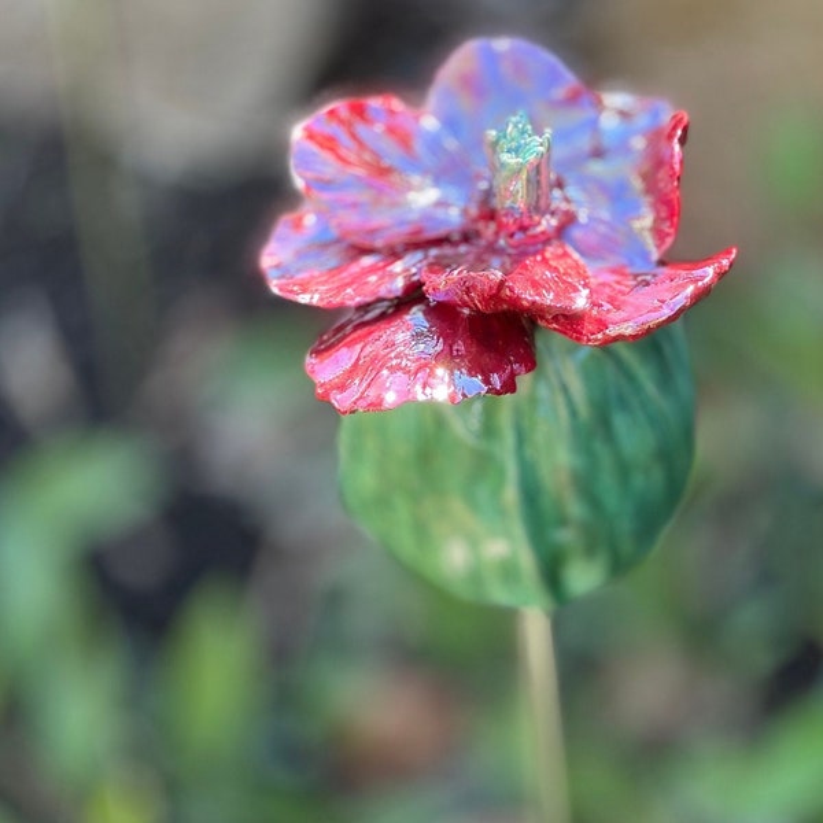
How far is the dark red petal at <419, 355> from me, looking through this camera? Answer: 34.4 centimeters.
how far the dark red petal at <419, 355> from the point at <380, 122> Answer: 7.6 centimeters.
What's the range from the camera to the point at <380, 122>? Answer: 40.3 centimeters.
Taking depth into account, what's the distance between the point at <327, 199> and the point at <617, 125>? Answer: 5.8 centimeters.
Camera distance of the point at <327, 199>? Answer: 38.9 centimeters.
